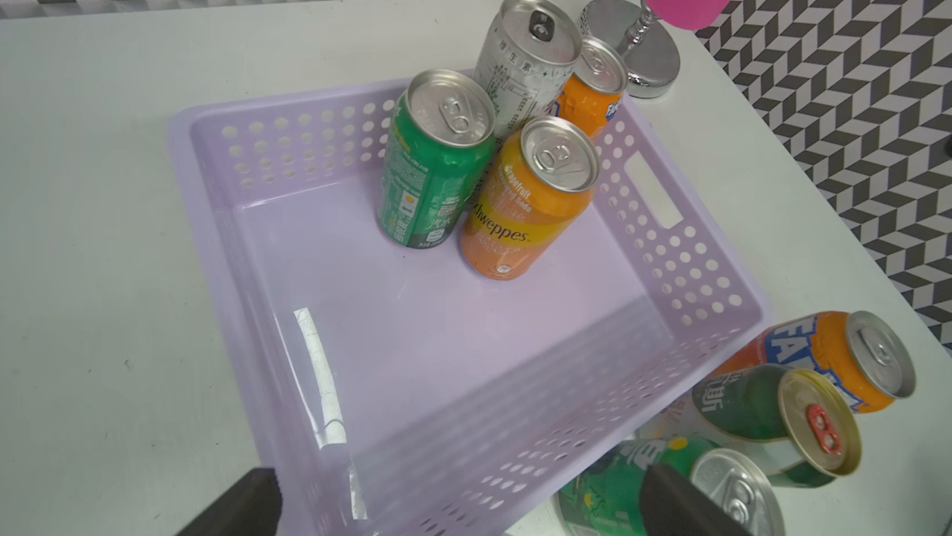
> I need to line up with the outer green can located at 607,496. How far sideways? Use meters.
right: 0.09 m
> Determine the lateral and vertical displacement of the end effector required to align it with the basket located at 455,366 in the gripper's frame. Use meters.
right: 0.01 m; down: 0.11 m
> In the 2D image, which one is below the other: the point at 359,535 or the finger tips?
the point at 359,535
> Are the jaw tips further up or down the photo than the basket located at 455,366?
down
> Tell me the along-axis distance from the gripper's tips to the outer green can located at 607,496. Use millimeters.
76 mm
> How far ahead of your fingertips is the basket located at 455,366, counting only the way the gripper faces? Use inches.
6 in
